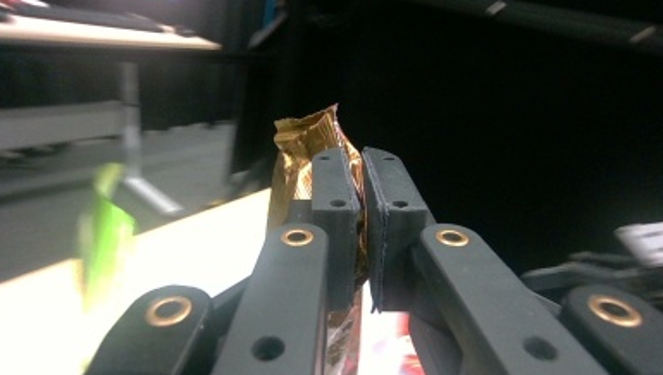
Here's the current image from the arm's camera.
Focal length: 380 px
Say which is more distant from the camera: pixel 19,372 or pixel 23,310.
That would be pixel 23,310.

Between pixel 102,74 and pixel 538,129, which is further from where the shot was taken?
Pixel 102,74 is further.

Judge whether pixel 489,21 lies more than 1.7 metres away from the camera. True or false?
False

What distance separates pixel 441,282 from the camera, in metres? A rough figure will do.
Maybe 0.07 metres.

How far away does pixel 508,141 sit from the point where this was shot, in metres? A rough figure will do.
1.08 metres, roughly.

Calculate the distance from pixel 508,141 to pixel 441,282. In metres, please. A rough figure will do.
Roughly 1.14 metres.

